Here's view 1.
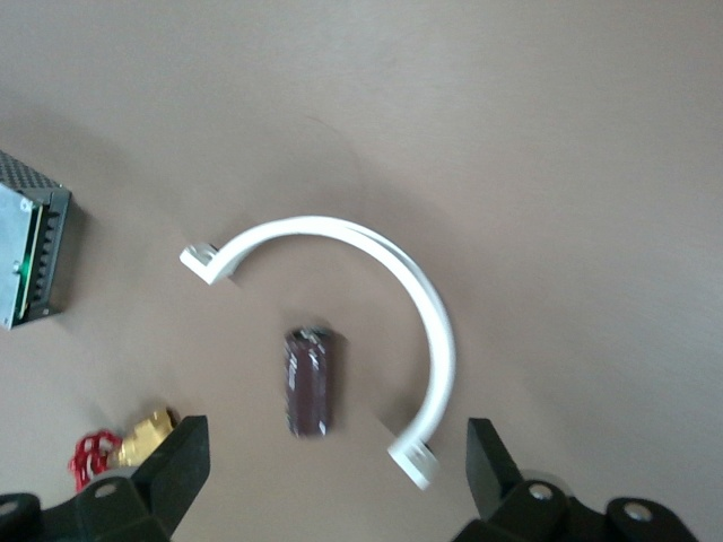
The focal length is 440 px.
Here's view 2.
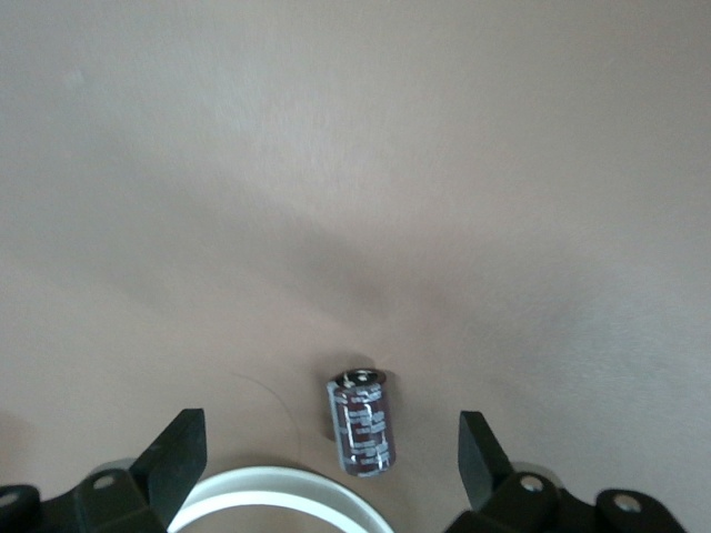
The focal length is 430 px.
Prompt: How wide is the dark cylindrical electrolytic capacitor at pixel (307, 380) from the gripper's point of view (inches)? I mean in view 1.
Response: 1.1 inches

